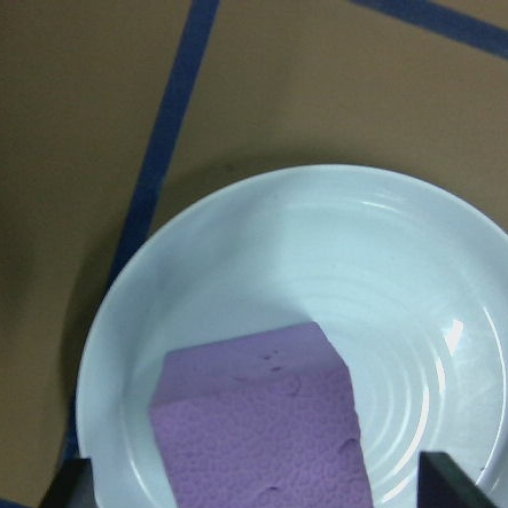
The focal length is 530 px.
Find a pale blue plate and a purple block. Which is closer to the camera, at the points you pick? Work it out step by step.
Pale blue plate: at (404, 287), depth ≈ 21.2 cm
Purple block: at (262, 448), depth ≈ 16.1 cm
Compare the depths: 16.1 < 21.2
Closer: purple block
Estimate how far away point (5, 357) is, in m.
0.229
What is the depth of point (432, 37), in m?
0.207
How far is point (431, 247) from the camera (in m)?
0.208
